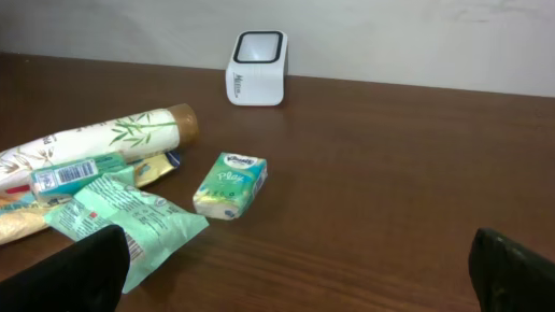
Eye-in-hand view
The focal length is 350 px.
Is it true or false that the teal packet at pixel [160, 226] lies on the side of the snack packet at pixel [0, 216] opposite the right? -> False
A crop window is centered on the teal packet at pixel [160, 226]. To re-center it on the snack packet at pixel [0, 216], which way should it slide, right or left? -> Left
